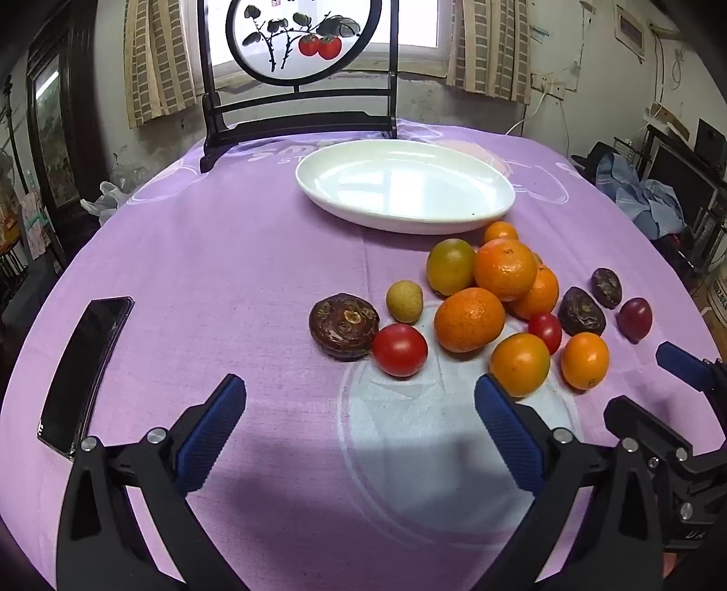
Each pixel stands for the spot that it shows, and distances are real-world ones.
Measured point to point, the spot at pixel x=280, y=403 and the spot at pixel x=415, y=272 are 14.1 cm apart.
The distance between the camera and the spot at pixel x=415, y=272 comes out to 22.1 cm.
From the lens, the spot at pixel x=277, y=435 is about 13.5 cm away.
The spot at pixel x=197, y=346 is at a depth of 17.1 cm.
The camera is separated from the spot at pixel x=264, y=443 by 13.1 cm.
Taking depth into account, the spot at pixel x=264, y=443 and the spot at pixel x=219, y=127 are 56.4 cm apart.
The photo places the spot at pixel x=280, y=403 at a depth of 14.9 cm.
